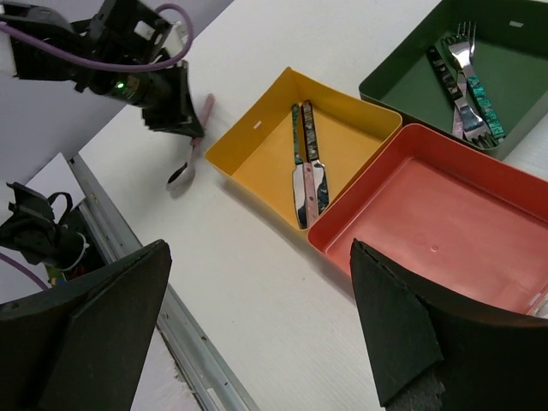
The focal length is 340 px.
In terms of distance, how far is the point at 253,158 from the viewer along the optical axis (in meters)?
0.520

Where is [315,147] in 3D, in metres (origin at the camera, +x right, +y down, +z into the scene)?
(0.058, -0.089, 0.475)

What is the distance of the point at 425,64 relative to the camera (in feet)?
1.560

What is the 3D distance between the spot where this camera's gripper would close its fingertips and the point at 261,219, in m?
0.315

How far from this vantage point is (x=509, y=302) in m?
0.316

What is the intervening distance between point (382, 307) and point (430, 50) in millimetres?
487

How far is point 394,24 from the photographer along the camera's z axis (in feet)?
1.762

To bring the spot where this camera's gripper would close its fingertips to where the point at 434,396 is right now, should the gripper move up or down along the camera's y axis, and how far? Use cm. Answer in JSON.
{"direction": "down", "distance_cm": 2.6}

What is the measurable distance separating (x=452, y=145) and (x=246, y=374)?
340 millimetres

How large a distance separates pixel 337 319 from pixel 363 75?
36.4cm

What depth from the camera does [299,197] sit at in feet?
1.477

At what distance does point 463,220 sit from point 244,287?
0.269 meters

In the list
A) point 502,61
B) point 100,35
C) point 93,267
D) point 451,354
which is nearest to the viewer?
point 451,354

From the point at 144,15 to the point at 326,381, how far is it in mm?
444

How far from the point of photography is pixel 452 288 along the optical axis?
1.114 feet

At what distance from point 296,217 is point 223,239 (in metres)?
0.110

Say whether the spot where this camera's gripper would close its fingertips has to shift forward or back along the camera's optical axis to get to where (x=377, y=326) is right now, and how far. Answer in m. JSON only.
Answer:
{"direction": "back", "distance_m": 0.037}

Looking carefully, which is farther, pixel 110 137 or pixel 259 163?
pixel 110 137

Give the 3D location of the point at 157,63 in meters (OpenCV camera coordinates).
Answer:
(-0.143, -0.179, 0.405)

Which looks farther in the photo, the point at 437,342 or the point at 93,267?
the point at 93,267

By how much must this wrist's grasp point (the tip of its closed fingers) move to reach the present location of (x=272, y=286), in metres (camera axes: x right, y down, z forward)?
(0.004, 0.077, 0.266)

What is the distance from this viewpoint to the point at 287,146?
0.504 meters

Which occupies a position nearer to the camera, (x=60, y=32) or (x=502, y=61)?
(x=60, y=32)

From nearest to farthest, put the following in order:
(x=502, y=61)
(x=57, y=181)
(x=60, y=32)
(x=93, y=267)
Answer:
(x=60, y=32) < (x=502, y=61) < (x=93, y=267) < (x=57, y=181)

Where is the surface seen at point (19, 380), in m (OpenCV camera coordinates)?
(-0.049, 0.032, 0.063)

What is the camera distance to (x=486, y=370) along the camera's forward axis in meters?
0.057

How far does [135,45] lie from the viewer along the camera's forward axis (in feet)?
1.250
